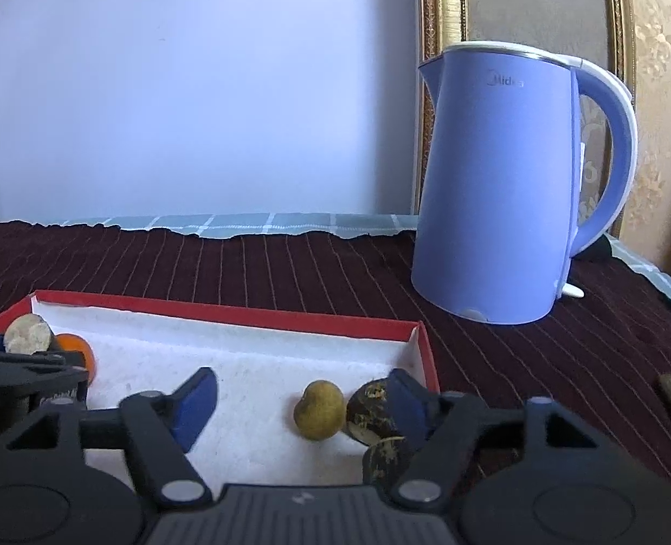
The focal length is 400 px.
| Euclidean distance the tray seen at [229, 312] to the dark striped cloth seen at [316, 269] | 161 mm |
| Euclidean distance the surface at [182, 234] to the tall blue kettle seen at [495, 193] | 389 mm |
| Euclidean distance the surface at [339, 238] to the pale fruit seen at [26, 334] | 369 mm |
